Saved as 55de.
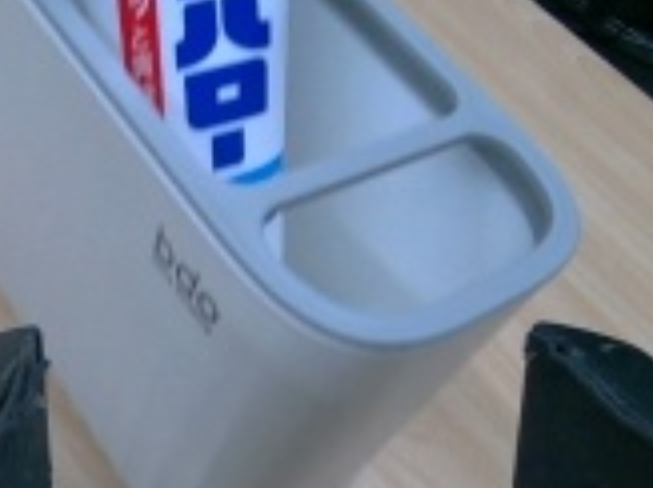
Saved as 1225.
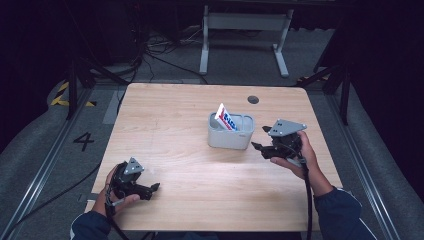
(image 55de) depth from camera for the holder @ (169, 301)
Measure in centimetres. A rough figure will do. 17cm, roughly.
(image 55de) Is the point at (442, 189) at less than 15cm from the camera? Nope
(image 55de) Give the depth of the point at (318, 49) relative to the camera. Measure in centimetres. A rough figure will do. Maybe 22cm.
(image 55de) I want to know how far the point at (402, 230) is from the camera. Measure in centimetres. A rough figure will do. Its depth is about 20cm.
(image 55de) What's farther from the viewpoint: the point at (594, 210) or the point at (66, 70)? The point at (594, 210) is further away.
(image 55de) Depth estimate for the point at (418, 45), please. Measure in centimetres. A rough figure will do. Somewhere near 20cm.
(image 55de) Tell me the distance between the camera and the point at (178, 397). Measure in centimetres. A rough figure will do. The point at (178, 397) sits about 18cm away.
